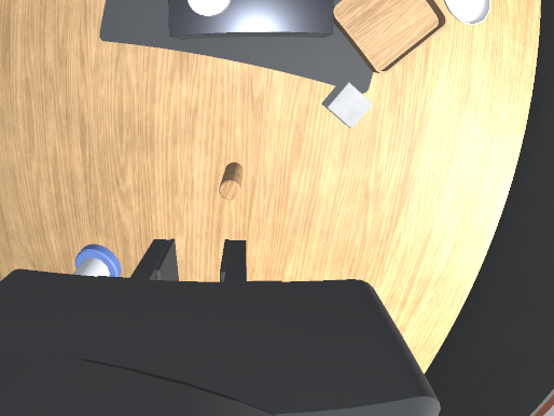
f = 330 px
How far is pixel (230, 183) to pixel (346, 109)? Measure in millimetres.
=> ~182 millimeters.
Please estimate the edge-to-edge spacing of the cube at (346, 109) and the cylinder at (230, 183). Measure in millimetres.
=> ~149 millimeters.
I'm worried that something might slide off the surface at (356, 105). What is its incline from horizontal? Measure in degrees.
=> ~0°.
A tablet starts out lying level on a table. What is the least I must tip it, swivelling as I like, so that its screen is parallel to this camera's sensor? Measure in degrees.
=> ~25°.
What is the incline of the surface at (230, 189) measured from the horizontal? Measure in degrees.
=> ~1°.
